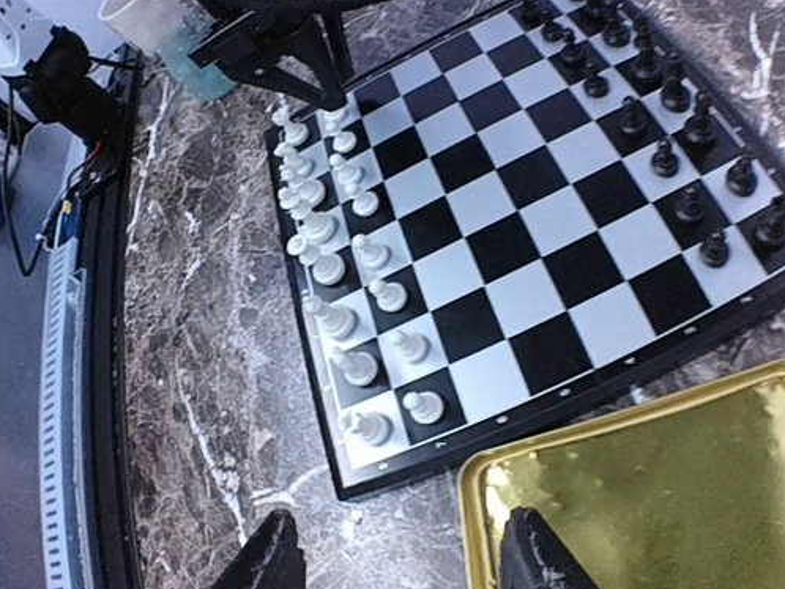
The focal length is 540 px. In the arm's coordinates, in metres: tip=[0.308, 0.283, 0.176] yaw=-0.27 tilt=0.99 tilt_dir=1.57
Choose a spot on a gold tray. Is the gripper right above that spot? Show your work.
Gold tray: pixel (703, 503)
Where the gripper would land: (534, 525)
Gap right in the image ≈ 0.079 m
Gap up in the image ≈ 0.000 m
Image right, in the arm's axes = (cos(yaw), sin(yaw)) = (cos(-0.27), sin(-0.27)) = (0.964, -0.267)
Image up, in the arm's axes = (-sin(yaw), cos(yaw)) = (0.267, 0.964)
Move = gap right × image right + gap up × image up = 0.079 × (0.964, -0.267) + 0.000 × (0.267, 0.964) = (0.076, -0.021) m
Goal = tip + move = (0.308, 0.283) + (0.076, -0.021) = (0.384, 0.262) m
Length of the move = √(0.076² + (-0.021)²) = 0.079 m
Lined up (within 0.02 m)? 0.079 ≥ 0.02, so no
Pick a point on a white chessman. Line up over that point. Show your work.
White chessman: pixel (426, 408)
Where the gripper would land: (534, 525)
Gap right in the image ≈ -0.045 m
Gap up in the image ≈ 0.058 m
Image right, in the arm's axes = (cos(yaw), sin(yaw)) = (cos(-0.27), sin(-0.27)) = (0.964, -0.267)
Image up, in the arm's axes = (-sin(yaw), cos(yaw)) = (0.267, 0.964)
Move = gap right × image right + gap up × image up = -0.045 × (0.964, -0.267) + 0.058 × (0.267, 0.964) = (-0.028, 0.068) m
Goal = tip + move = (0.308, 0.283) + (-0.028, 0.068) = (0.280, 0.351) m
Length of the move = √((-0.028)² + 0.068²) = 0.074 m
Lined up already (within 0.02 m)? 0.074 ≥ 0.02, so no
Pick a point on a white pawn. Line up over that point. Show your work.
White pawn: pixel (360, 369)
Where the gripper would land: (534, 525)
Gap right in the image ≈ -0.081 m
Gap up in the image ≈ 0.081 m
Image right, in the arm's axes = (cos(yaw), sin(yaw)) = (cos(-0.27), sin(-0.27)) = (0.964, -0.267)
Image up, in the arm's axes = (-sin(yaw), cos(yaw)) = (0.267, 0.964)
Move = gap right × image right + gap up × image up = -0.081 × (0.964, -0.267) + 0.081 × (0.267, 0.964) = (-0.056, 0.100) m
Goal = tip + move = (0.308, 0.283) + (-0.056, 0.100) = (0.252, 0.383) m
Length of the move = √((-0.056)² + 0.100²) = 0.115 m
Lined up already (within 0.02 m)? 0.115 ≥ 0.02, so no
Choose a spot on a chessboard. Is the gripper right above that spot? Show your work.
Chessboard: pixel (535, 216)
Where the gripper would land: (534, 525)
Gap right in the image ≈ 0.016 m
Gap up in the image ≈ 0.154 m
Image right, in the arm's axes = (cos(yaw), sin(yaw)) = (cos(-0.27), sin(-0.27)) = (0.964, -0.267)
Image up, in the arm's axes = (-sin(yaw), cos(yaw)) = (0.267, 0.964)
Move = gap right × image right + gap up × image up = 0.016 × (0.964, -0.267) + 0.154 × (0.267, 0.964) = (0.057, 0.144) m
Goal = tip + move = (0.308, 0.283) + (0.057, 0.144) = (0.365, 0.427) m
Length of the move = √(0.057² + 0.144²) = 0.155 m
Lined up (within 0.02 m)? 0.155 ≥ 0.02, so no
